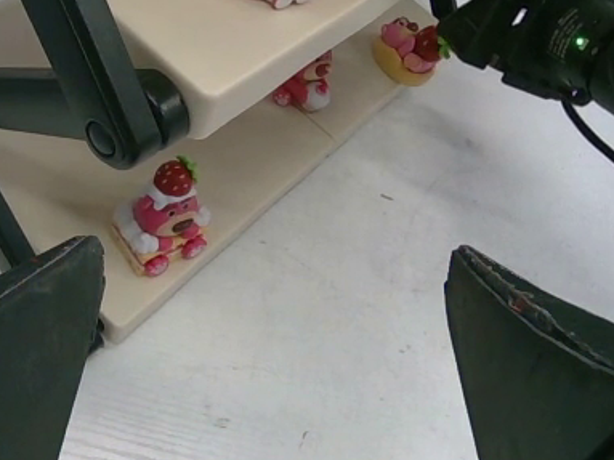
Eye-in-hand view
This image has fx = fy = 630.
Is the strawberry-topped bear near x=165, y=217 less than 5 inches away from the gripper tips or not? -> Nope.
